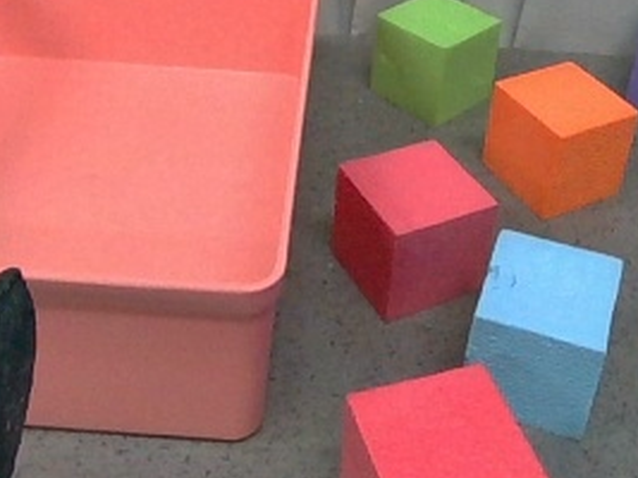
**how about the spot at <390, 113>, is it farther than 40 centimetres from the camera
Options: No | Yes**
Yes

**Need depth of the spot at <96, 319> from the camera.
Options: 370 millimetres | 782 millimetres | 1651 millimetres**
370 millimetres

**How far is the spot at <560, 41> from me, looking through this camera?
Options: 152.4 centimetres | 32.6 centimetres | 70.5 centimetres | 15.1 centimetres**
70.5 centimetres

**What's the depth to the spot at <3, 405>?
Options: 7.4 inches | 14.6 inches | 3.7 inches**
3.7 inches

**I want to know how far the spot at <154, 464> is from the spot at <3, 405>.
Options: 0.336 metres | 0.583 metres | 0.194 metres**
0.336 metres

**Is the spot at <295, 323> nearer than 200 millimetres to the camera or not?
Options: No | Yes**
No

